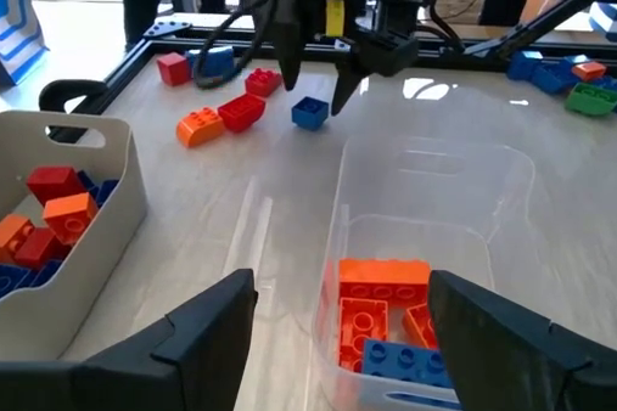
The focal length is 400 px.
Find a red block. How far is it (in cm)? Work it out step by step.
Location: (240, 113)
Endpoints: (224, 122), (264, 102)
Apparent span = √((264 − 224)² + (122 − 102)²) = 45 px
Actual span ≈ 5.3 cm
Depth = focal length × actual span / apparent span = 400 × 5.3 / 45 = 47.1 cm
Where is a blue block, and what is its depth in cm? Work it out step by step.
Location: (310, 110)
Endpoints: (294, 108), (325, 118)
Apparent span = √((325 − 294)² + (118 − 108)²) = 33 px
Actual span ≈ 3.8 cm
Depth = focal length × actual span / apparent span = 400 × 3.8 / 33 = 46.1 cm
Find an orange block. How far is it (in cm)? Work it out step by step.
Location: (200, 127)
Endpoints: (178, 135), (221, 117)
Apparent span = √((221 − 178)² + (135 − 117)²) = 47 px
Actual span ≈ 5.1 cm
Depth = focal length × actual span / apparent span = 400 × 5.1 / 47 = 43.4 cm
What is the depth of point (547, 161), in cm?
41.1
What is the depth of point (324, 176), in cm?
40.1
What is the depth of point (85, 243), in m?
0.275
